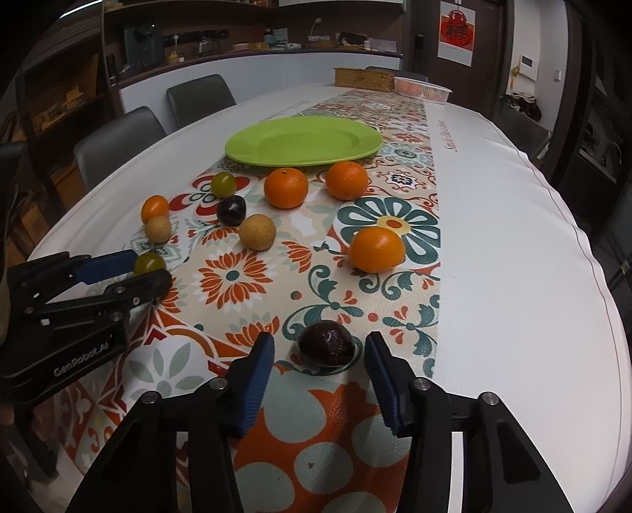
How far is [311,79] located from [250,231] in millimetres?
2180

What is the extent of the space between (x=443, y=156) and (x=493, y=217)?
6.25 inches

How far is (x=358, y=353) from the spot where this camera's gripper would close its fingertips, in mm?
23

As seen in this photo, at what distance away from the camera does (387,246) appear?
0.149 m

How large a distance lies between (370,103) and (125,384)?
0.788 m

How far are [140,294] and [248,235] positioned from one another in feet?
0.288

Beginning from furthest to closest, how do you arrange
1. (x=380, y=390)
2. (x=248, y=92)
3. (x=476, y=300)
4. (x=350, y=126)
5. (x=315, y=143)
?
(x=248, y=92) > (x=350, y=126) > (x=315, y=143) > (x=476, y=300) > (x=380, y=390)

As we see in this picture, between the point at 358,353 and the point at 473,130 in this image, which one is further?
the point at 473,130

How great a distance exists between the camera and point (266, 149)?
306 millimetres

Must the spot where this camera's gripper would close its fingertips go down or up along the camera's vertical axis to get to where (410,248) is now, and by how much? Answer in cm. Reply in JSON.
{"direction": "up", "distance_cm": 5.5}

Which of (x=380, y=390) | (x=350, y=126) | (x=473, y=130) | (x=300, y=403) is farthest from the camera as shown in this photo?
(x=473, y=130)

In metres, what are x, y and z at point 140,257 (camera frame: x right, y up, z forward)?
(-0.138, 0.011, 0.151)

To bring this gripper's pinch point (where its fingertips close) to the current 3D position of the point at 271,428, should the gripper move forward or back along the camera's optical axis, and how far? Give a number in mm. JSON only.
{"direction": "back", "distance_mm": 26}

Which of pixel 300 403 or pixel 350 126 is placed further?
pixel 350 126

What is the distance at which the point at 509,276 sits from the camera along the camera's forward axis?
0.166m

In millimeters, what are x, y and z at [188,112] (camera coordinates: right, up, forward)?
(-610, 742, 831)

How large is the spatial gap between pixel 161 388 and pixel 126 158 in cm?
91.8

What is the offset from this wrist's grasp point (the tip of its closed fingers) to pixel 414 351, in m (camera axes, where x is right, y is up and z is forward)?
(0.054, -0.010, 0.000)

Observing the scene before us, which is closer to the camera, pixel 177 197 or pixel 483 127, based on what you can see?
pixel 177 197

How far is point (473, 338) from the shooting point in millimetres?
133

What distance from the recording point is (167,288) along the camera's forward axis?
15.1 centimetres

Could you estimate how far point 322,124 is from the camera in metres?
0.362

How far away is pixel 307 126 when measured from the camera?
36.2 cm

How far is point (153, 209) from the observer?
0.194 m

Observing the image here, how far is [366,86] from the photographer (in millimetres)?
830

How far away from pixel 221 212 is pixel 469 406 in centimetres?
21.1

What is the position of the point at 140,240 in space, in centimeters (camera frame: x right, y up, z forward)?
(-18.4, 3.2, 19.9)
